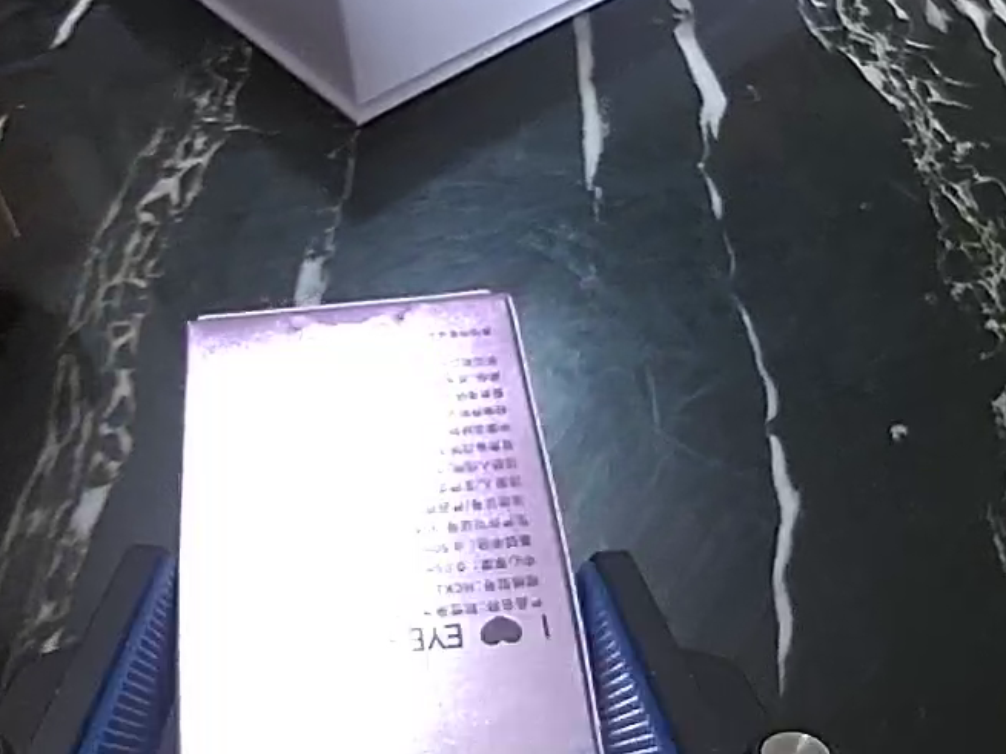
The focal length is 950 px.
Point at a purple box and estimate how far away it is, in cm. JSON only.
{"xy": [386, 702], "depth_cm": 10.5}
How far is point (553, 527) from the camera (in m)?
0.119
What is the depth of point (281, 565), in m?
0.117
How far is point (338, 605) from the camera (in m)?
0.113
